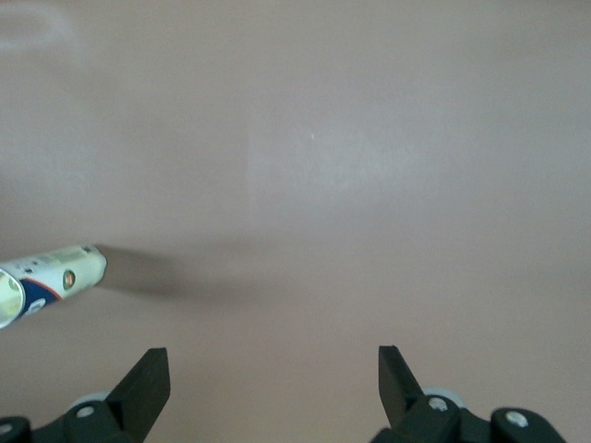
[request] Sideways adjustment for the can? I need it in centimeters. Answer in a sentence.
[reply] The lateral offset of the can from the gripper fingertips is 31.4 cm left.
